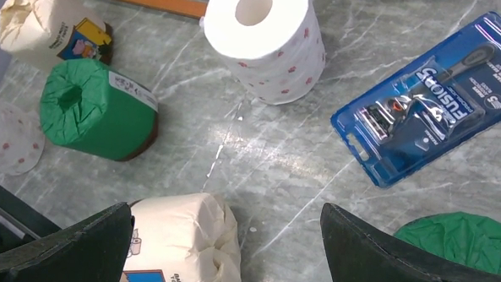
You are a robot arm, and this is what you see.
Question: For a viewer looking at a mirror reflection of this photo, which item sits on the left-hand side, the upright white roll or the flat dark-blue razor packet at x=420, y=109?
Answer: The flat dark-blue razor packet

Question: Would a gripper moving from the upright white roll to the flat dark-blue razor packet at x=420, y=109 need to go leftward in the frame?
Answer: No

